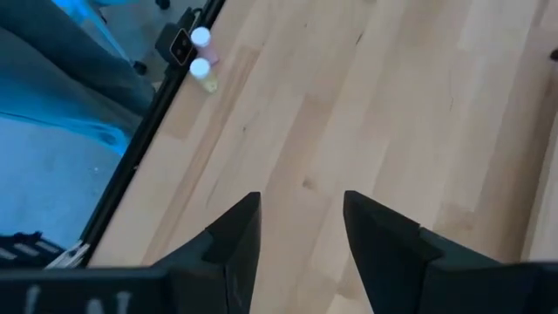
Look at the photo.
in-plane offset from the gripper axis to the pink bottle ... 12.0 centimeters to the left / 7.1 centimeters up
TCP advance needed to reach the pink bottle ... 33.0 centimeters
